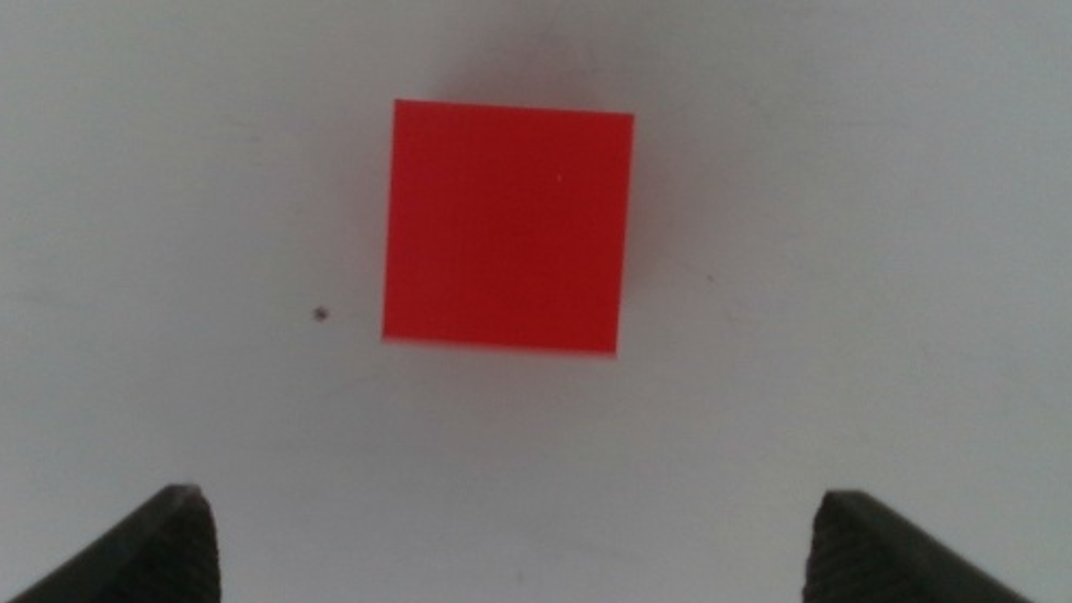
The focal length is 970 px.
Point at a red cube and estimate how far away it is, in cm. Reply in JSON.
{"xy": [508, 171], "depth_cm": 20.4}
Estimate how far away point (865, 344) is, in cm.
25.8
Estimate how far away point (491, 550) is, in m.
0.266
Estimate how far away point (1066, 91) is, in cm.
25.1
